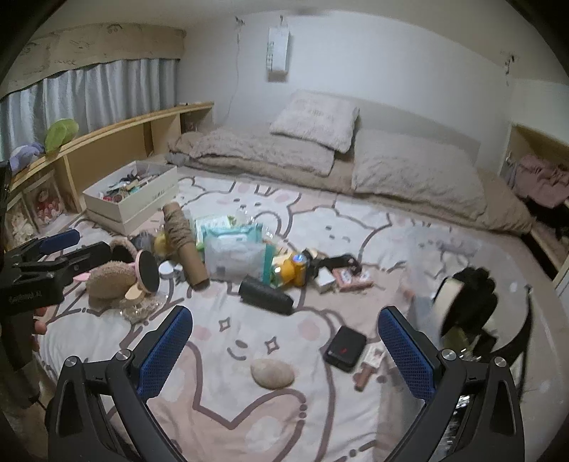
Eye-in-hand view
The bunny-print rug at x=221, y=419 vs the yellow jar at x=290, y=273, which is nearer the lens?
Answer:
The bunny-print rug.
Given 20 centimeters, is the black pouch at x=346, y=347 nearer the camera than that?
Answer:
Nope.
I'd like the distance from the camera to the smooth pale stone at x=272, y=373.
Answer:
Roughly 29.4 centimeters.
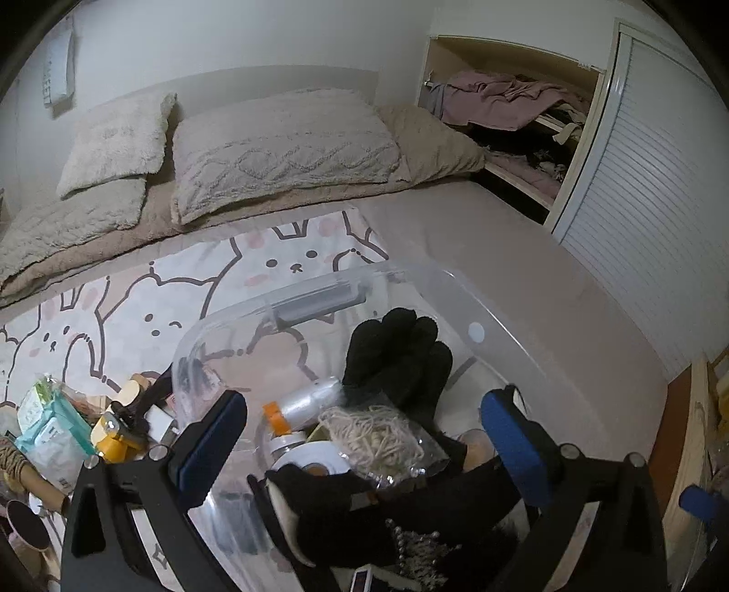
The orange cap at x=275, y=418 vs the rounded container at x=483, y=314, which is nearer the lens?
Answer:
The orange cap.
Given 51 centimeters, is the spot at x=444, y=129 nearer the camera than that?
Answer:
Nope.
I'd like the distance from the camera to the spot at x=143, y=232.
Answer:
Roughly 53.6 centimeters.
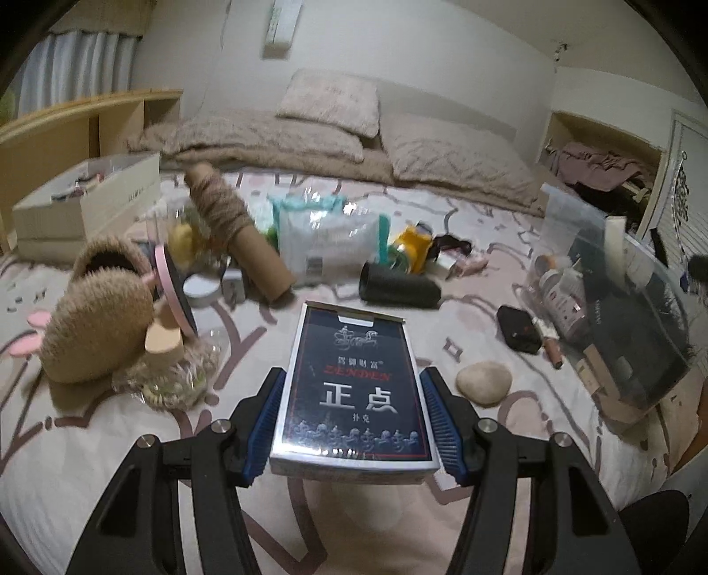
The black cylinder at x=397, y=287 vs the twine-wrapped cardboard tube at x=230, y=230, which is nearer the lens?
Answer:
The twine-wrapped cardboard tube.
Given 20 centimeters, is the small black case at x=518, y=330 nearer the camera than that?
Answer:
Nope.
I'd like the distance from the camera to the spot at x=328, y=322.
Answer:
Roughly 13.6 centimeters.
